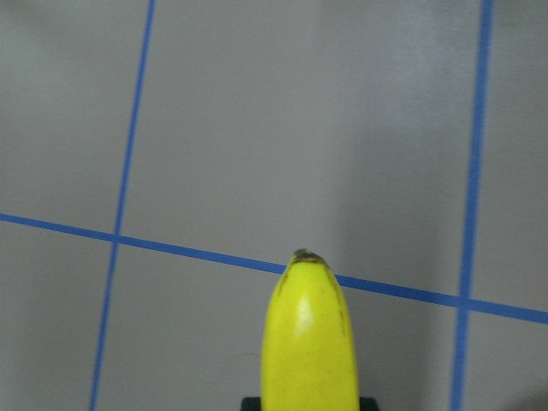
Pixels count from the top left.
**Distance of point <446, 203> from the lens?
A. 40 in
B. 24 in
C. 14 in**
C. 14 in

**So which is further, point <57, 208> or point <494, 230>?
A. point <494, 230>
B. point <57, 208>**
B. point <57, 208>

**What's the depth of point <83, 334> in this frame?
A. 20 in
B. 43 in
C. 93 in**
A. 20 in

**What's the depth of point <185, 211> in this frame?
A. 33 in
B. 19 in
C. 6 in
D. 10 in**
B. 19 in

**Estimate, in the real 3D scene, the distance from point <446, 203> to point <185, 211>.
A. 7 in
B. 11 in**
B. 11 in

